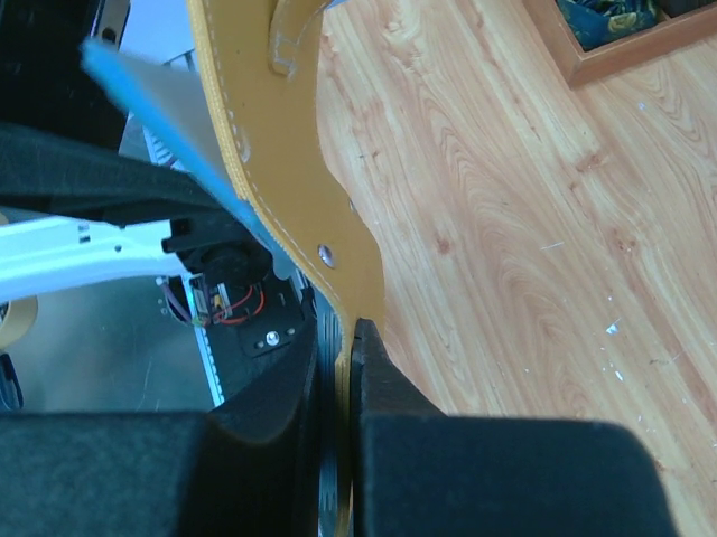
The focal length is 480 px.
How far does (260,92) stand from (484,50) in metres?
0.498

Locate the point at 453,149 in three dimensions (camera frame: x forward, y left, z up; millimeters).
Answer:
(513, -101, 127)

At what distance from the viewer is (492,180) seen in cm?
49.5

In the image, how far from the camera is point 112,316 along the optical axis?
546mm

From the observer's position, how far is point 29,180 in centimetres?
12.0

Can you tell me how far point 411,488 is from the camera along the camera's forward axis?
3.1 cm

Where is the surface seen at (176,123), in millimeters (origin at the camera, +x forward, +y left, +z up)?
(105, 40, 32)

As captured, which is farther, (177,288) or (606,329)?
(177,288)

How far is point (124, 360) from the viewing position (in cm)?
52.8

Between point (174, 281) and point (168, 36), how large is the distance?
1.012 ft

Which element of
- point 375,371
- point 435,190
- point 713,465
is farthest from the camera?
point 435,190

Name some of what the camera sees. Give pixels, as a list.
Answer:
- card [161, 123]

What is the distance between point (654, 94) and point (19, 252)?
59.7 cm

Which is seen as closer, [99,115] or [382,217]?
[99,115]

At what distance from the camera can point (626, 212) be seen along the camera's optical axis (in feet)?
1.505

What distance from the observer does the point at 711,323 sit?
41.8 centimetres

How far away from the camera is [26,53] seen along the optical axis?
0.142 meters

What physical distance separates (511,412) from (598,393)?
78 millimetres
